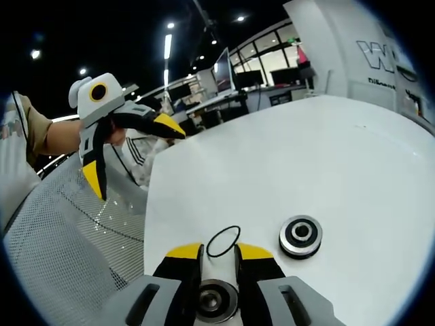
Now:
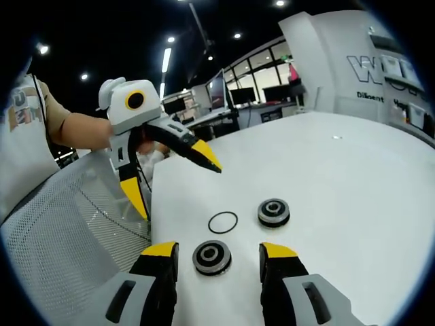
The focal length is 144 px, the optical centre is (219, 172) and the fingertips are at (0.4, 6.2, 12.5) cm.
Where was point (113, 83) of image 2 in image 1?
[84, 81]
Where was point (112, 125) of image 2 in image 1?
[81, 119]
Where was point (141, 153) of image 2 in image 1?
[114, 144]
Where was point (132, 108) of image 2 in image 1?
[96, 100]
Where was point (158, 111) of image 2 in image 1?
[121, 99]
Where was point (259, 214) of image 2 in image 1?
[281, 238]
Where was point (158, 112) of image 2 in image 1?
[122, 100]
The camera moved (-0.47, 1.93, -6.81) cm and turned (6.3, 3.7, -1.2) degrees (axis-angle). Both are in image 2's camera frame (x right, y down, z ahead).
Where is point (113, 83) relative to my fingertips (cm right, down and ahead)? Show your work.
Same point in image 1: (84, 81)
Lens distortion: too large to triangulate
Depth ≈ 13.8 cm
Right of the camera ≈ -15.6 cm
Down from the camera ≈ -13.2 cm
Offset = (right, down, depth) − fingertips = (-15.6, -13.2, 13.8) − (0.4, 6.2, 12.5) = (-16.0, -19.4, 1.3) cm
Between the fingers? no
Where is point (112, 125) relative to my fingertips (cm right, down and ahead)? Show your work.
Same point in image 1: (81, 119)
Lens distortion: too large to triangulate
Depth ≈ 14.4 cm
Right of the camera ≈ -14.1 cm
Down from the camera ≈ -6.3 cm
Offset = (right, down, depth) − fingertips = (-14.1, -6.3, 14.4) − (0.4, 6.2, 12.5) = (-14.5, -12.5, 1.9) cm
Between the fingers? no
